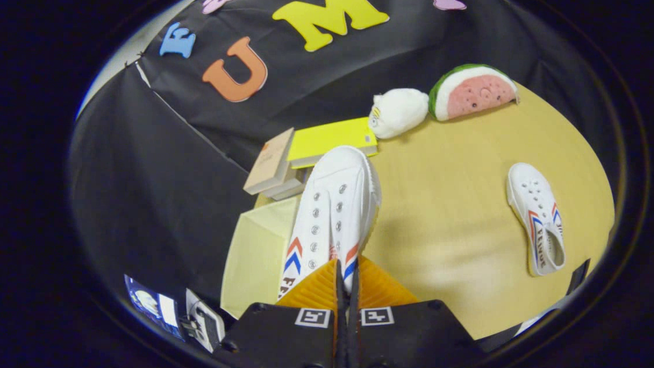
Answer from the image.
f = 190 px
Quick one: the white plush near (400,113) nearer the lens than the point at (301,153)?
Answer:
Yes
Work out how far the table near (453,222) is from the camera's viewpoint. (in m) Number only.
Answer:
0.283
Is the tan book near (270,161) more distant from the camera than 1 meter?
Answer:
No
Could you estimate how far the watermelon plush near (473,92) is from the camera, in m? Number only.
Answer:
0.305
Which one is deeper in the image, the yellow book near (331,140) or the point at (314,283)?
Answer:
yellow book near (331,140)
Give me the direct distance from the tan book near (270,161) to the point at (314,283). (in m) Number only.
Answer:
0.543
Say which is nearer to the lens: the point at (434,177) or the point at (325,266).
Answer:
point at (325,266)
